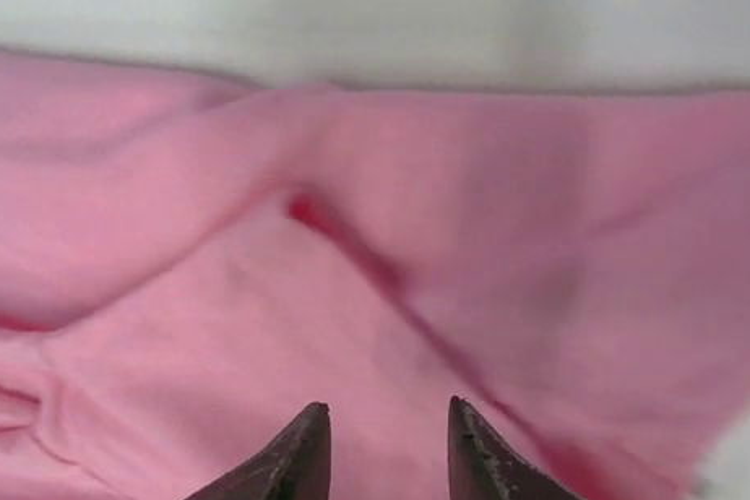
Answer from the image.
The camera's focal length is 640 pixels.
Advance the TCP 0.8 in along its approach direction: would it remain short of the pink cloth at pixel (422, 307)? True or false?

True

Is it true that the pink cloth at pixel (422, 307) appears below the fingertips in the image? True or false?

False

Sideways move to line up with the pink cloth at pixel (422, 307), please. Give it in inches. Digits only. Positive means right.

0.3

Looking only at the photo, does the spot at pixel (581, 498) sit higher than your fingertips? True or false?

False

